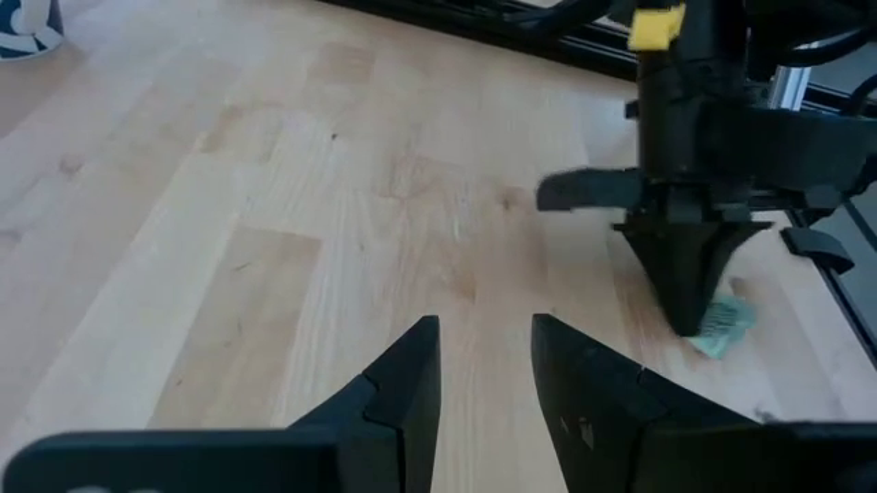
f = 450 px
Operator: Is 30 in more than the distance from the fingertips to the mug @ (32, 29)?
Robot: Yep
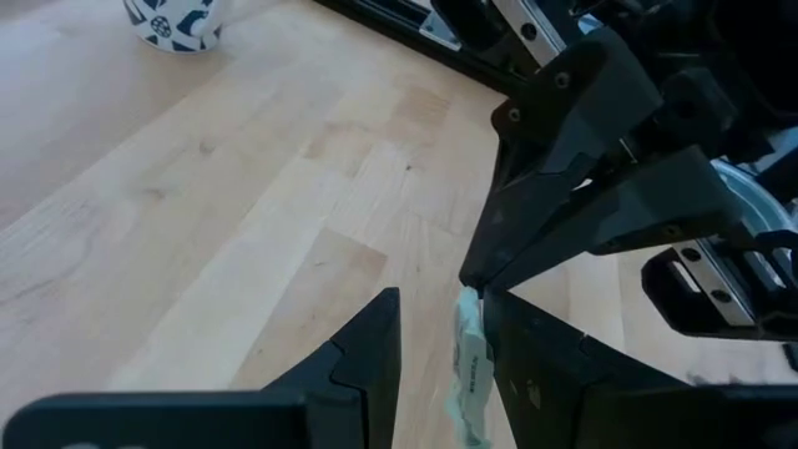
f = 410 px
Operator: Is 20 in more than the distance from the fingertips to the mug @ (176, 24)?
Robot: Yep
